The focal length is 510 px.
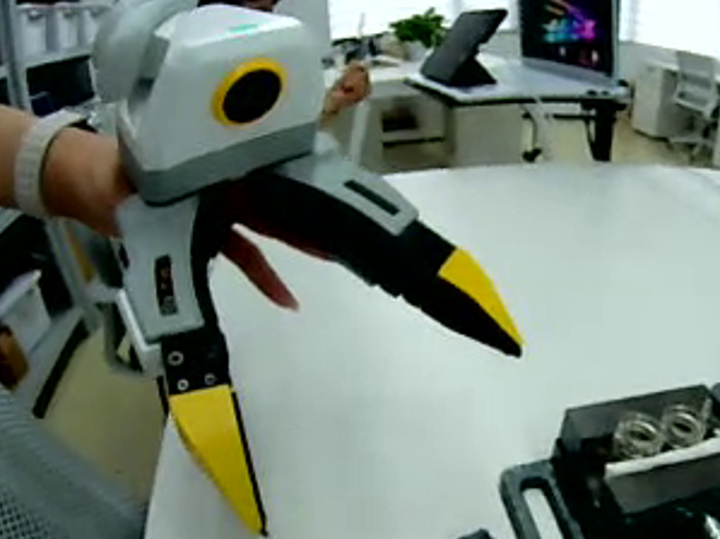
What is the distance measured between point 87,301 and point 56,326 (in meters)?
0.212

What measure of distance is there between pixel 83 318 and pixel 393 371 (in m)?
2.184

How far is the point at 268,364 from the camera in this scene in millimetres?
334

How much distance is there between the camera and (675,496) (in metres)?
0.149

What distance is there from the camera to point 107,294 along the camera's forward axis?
0.948 metres

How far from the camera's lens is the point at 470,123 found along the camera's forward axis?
117.06 inches

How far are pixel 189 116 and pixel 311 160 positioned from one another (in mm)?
69

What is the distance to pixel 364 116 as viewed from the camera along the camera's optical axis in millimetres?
2063

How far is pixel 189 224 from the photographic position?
0.185 meters

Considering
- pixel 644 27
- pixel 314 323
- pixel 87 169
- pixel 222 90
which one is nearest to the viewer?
pixel 222 90

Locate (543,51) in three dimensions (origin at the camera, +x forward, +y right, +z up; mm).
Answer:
(862, 310, 429)

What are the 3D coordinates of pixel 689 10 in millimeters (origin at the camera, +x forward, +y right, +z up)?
(3430, 2602, 2533)

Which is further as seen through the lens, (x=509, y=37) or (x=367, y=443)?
(x=509, y=37)

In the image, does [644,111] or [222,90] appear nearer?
[222,90]

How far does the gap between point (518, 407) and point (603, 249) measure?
23.6cm

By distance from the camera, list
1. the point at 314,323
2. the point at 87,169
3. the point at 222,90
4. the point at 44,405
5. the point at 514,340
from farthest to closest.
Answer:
the point at 44,405
the point at 314,323
the point at 87,169
the point at 514,340
the point at 222,90

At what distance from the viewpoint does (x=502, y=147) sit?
9.775ft

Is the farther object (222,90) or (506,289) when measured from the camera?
(506,289)

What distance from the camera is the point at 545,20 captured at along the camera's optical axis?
0.818 m

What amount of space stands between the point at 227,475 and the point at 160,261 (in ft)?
0.268

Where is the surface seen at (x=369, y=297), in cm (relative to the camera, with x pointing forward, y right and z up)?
(39.2, 0.7, -2.1)

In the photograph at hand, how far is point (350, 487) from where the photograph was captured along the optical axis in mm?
231

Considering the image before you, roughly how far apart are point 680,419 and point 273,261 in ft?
1.239
